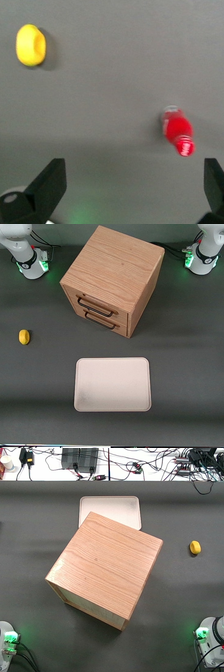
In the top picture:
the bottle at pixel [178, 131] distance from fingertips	9.3 inches
